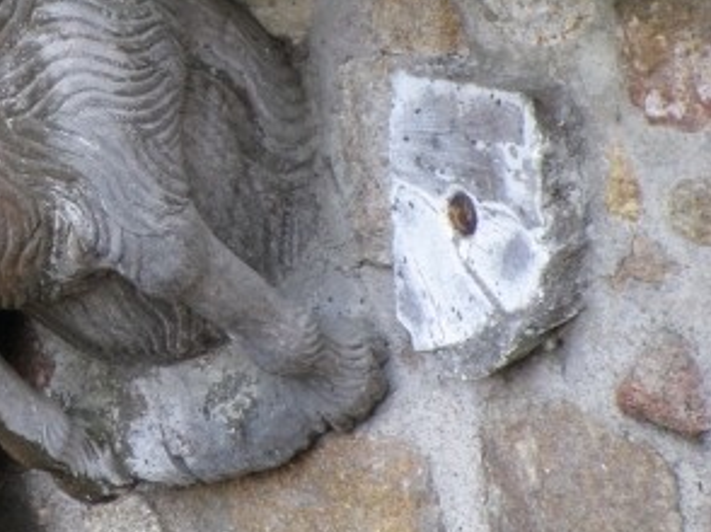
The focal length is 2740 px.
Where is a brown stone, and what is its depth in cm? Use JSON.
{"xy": [327, 509], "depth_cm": 169.6}
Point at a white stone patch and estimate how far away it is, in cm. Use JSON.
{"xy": [480, 223], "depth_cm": 155.6}
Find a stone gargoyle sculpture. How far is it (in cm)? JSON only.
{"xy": [22, 163], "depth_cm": 152.4}
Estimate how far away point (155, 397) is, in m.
1.725
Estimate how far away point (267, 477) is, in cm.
172.5
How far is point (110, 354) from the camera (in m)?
1.719
